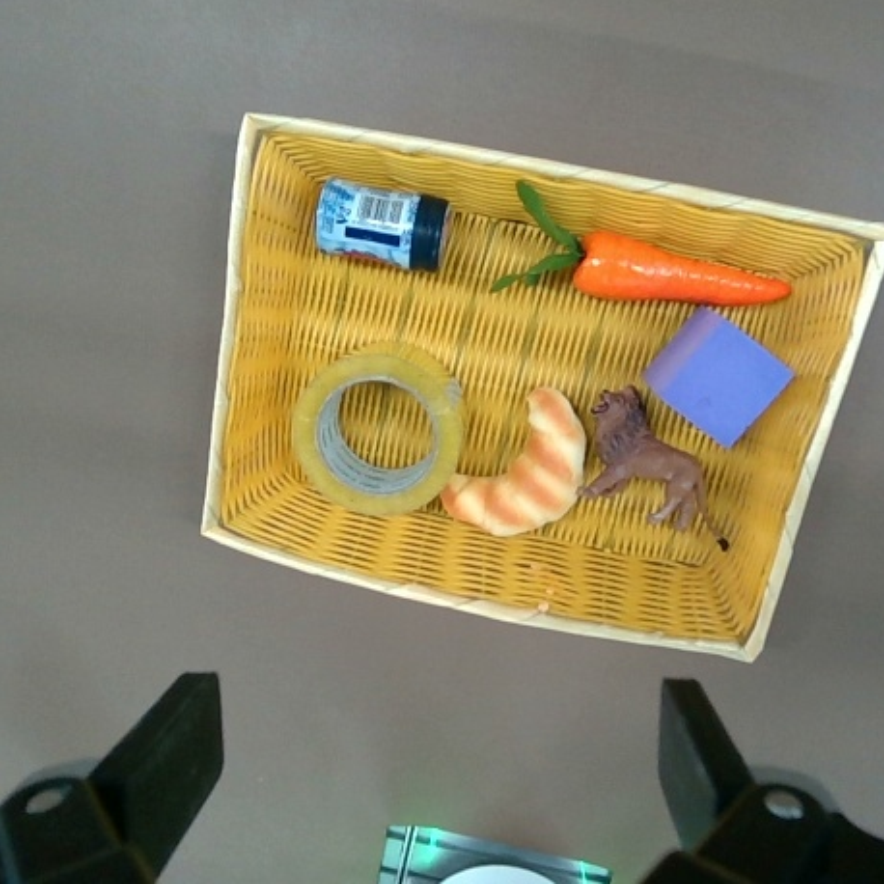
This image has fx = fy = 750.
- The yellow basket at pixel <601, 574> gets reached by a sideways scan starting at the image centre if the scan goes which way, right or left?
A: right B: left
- A
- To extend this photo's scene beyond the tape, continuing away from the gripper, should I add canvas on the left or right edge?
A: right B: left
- B
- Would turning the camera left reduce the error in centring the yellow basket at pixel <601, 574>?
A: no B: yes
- A
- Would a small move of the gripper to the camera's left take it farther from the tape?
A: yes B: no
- B
